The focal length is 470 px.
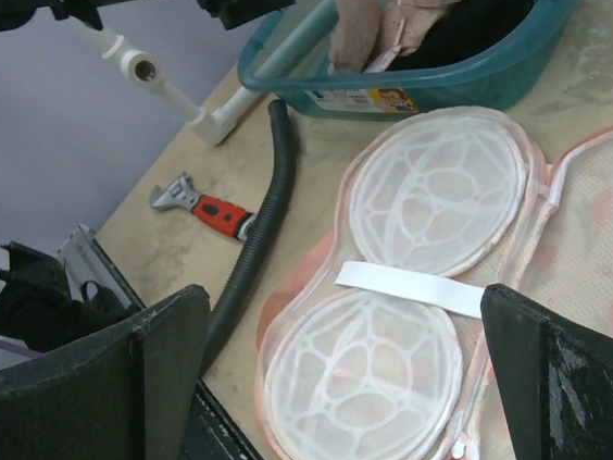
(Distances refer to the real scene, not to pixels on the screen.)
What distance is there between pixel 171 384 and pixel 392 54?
0.41 m

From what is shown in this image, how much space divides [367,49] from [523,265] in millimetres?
269

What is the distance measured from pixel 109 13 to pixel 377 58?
44.5 centimetres

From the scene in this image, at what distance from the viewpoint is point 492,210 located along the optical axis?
13.61 inches

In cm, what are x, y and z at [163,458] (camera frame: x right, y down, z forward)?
(-3.4, 5.5, 11.5)

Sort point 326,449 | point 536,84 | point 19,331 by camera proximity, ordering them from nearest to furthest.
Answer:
point 326,449, point 536,84, point 19,331

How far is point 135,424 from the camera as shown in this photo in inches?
3.98

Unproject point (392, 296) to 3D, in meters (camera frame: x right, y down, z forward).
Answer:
(0.068, 0.052, 0.363)

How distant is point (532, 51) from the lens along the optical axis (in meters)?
0.34

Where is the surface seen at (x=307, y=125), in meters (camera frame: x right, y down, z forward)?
(0.002, -0.124, 0.571)

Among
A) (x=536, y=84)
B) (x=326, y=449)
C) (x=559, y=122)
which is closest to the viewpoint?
(x=326, y=449)

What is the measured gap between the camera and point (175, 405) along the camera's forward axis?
0.12 meters

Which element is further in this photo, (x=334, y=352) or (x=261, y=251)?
(x=261, y=251)

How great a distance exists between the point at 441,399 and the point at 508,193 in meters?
0.16

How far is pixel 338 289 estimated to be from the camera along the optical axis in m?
0.40

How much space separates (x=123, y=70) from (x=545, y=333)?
554mm

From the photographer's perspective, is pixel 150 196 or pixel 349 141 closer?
pixel 349 141

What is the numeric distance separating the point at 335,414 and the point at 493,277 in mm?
150

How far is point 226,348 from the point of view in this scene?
0.46m

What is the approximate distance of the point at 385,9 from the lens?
471mm

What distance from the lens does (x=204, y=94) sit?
81.5cm

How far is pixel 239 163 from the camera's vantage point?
61.6 centimetres

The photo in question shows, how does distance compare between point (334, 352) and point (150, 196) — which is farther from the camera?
point (150, 196)
